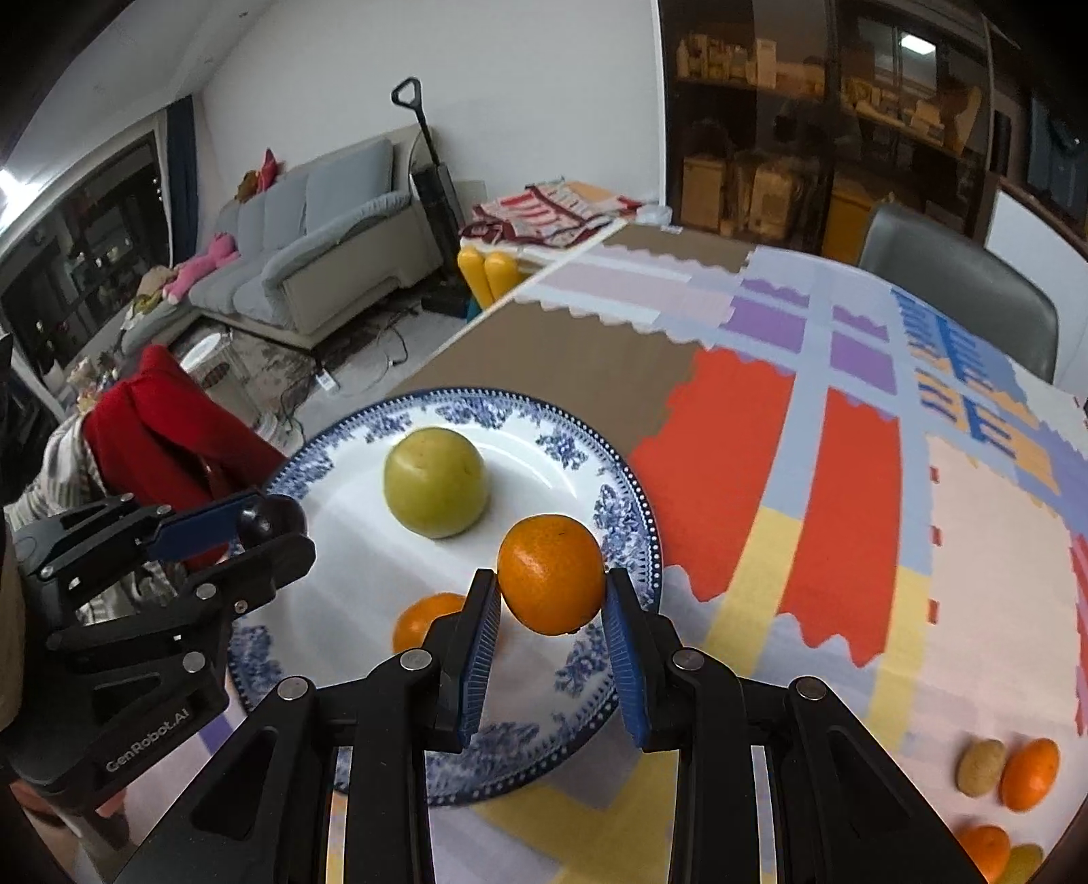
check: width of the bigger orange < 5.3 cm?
Yes.

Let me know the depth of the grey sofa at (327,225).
126.5 cm.

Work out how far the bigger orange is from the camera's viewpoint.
10.3 cm.

